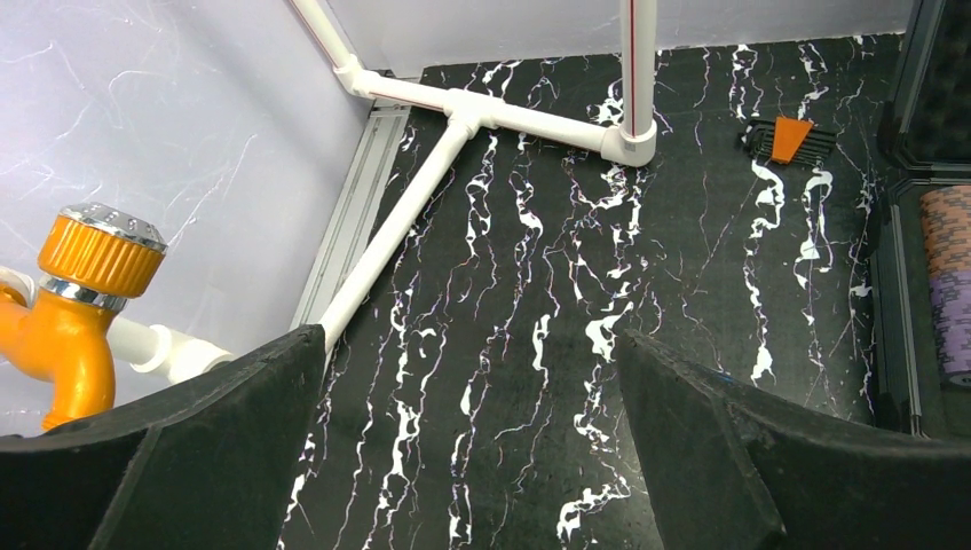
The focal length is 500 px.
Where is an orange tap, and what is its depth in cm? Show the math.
Position in the image: (102, 252)
Edge pixels: (44, 380), (103, 205)
Span in the image = √((103 - 44)² + (380 - 205)²) = 185 px
Actual span ≈ 6.8 cm
Depth = focal length · actual span / span in the image = 500 · 6.8 / 185 = 18.4 cm
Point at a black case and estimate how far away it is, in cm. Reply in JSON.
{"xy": [922, 407], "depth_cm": 30.4}
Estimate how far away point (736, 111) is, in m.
0.494
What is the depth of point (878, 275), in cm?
36.5
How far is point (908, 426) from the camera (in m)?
0.305
